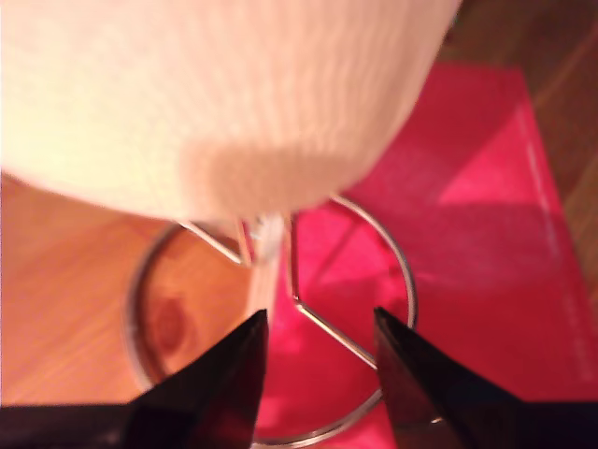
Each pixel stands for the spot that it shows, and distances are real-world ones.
| pixel (136, 307) / pixel (70, 307) distance | 0.03 m |
| pixel (560, 296) / pixel (1, 196) distance | 0.31 m |
| pixel (308, 315) / pixel (344, 303) distance | 0.02 m |
| depth reading for pixel (70, 307) | 0.21 m |
| camera-nearest of pixel (560, 296) and pixel (542, 180) | pixel (560, 296) |
| pixel (1, 196) depth (from camera) | 0.24 m |
